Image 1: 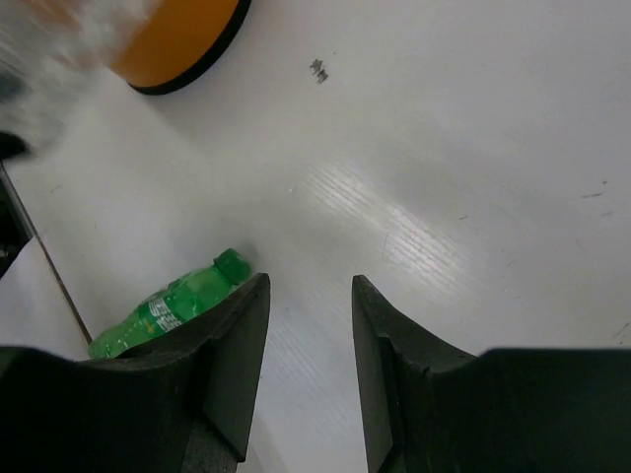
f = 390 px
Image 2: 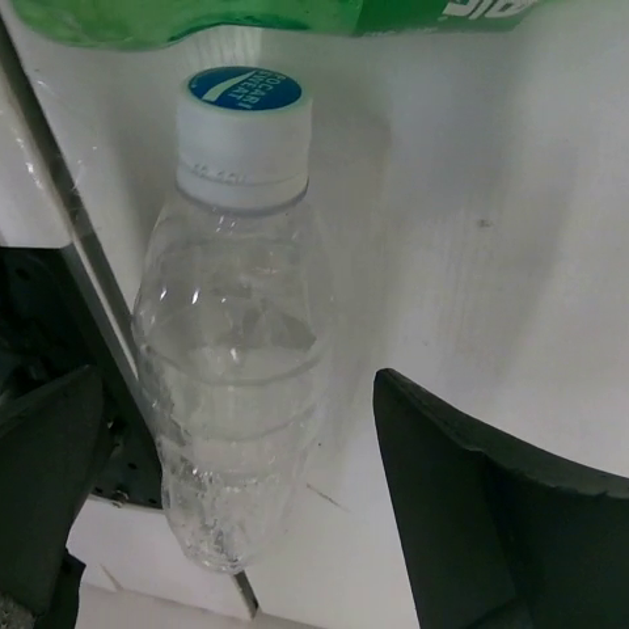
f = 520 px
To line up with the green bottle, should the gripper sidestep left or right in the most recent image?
left
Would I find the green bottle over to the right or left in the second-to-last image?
left
